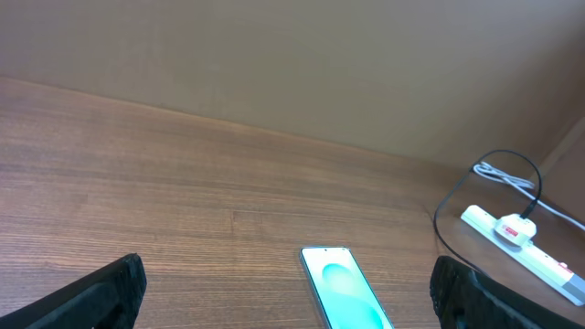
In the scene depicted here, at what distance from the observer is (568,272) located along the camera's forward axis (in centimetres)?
47.4

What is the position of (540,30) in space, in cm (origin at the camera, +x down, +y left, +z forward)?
(-30.3, -55.7, 65.8)

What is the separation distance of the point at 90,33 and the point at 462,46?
723 mm

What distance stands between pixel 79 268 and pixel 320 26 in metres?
0.522

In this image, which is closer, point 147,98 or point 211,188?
point 211,188

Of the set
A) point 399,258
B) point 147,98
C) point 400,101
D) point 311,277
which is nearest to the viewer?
point 311,277

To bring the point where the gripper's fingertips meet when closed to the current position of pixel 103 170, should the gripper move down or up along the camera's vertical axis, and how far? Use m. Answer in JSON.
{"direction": "up", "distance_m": 0.027}

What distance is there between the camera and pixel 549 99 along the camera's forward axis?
2.544 ft

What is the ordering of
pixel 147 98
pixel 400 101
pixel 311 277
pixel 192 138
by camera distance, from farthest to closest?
pixel 400 101 > pixel 147 98 > pixel 192 138 > pixel 311 277

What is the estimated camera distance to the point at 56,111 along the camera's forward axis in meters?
0.453

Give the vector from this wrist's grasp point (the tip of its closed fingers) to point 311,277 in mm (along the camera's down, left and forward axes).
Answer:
(90, -21, 230)

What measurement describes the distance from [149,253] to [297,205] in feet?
0.701

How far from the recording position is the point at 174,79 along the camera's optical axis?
55.6 centimetres

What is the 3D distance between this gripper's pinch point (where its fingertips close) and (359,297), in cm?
25.9

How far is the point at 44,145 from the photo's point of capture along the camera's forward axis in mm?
378

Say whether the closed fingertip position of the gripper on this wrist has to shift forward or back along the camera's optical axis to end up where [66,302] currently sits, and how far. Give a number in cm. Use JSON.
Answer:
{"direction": "back", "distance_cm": 3.2}

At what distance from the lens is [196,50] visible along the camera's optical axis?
53.6cm

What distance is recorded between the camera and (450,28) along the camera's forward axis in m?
0.613

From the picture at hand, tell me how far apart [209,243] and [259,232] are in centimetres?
6.4

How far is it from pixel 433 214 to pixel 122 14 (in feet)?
2.128

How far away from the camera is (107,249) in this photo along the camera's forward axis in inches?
11.09

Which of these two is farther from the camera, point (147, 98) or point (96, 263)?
point (147, 98)

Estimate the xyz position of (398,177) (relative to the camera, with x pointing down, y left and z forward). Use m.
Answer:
(0.027, -0.234, 0.651)

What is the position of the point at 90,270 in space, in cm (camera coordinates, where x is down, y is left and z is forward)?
(9.3, 17.8, 25.8)

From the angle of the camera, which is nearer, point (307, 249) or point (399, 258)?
point (307, 249)

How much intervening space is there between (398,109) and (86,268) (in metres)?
0.652

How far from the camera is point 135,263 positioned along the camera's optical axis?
9.0cm
